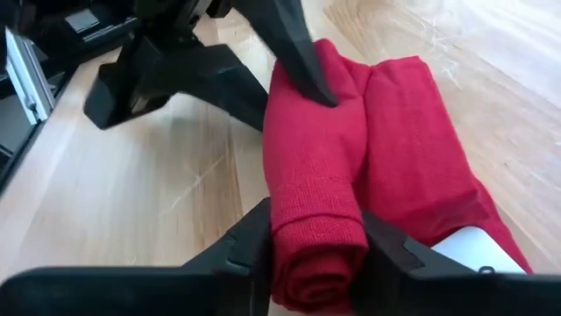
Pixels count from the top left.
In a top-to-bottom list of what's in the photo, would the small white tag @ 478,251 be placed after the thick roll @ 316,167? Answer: Yes
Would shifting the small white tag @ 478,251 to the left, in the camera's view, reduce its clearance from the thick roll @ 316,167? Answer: Yes
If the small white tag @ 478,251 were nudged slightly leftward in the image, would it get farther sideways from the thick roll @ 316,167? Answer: No
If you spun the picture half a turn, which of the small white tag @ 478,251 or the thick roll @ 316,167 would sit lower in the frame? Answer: The thick roll
